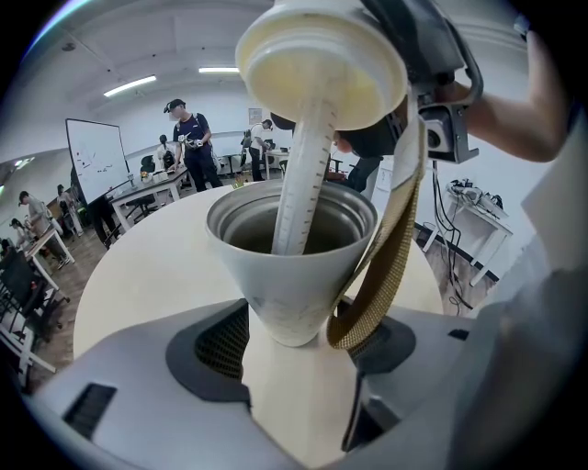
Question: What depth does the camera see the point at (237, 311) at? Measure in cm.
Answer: 8.8

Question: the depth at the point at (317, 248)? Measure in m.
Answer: 0.124

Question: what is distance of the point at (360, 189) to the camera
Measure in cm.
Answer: 211.2

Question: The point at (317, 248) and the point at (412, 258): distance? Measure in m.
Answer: 0.285

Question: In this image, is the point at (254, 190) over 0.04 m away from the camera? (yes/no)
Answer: Yes.

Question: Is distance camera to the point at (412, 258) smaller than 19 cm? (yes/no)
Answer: No.

